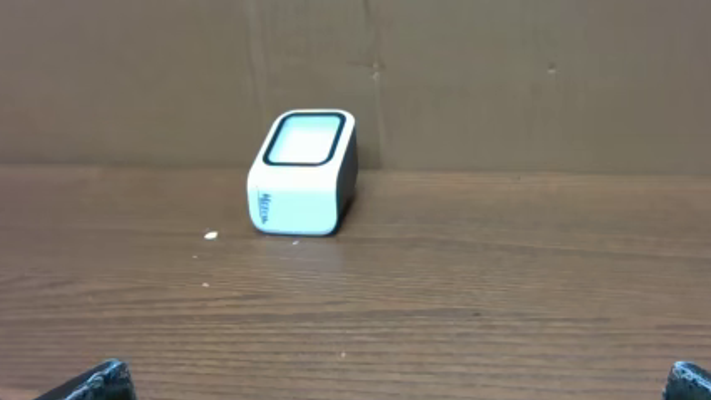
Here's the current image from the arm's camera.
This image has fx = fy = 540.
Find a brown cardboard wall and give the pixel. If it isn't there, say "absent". <619, 29>
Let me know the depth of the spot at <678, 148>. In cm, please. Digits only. 56.2
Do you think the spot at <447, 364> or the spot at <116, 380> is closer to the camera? spot at <116, 380>
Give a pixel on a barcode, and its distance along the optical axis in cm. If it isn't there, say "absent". absent
